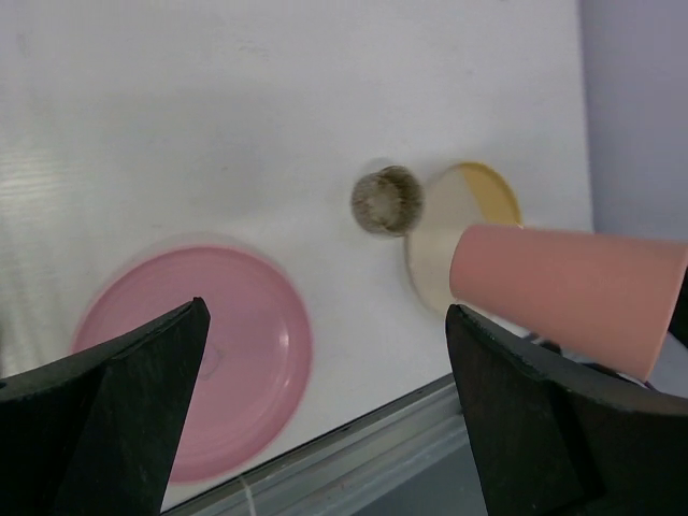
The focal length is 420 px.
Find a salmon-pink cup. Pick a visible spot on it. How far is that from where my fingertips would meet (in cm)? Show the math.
Where the fingertips would meet: pixel (325, 310), depth ≈ 14.9 cm
Salmon-pink cup: pixel (598, 295), depth ≈ 23.5 cm
Ahead = object depth − fingertip depth = 23.5 − 14.9 = 8.6 cm
Right of the fingertips ≈ 15.0 cm
Down from the fingertips ≈ 0.2 cm
Straight-line distance = √(ahead² + right² + down²) = √(8.6² + 15.0² + 0.2²) = 17.3 cm
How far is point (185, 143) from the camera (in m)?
0.355
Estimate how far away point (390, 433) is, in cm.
48.8
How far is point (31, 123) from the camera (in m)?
0.299
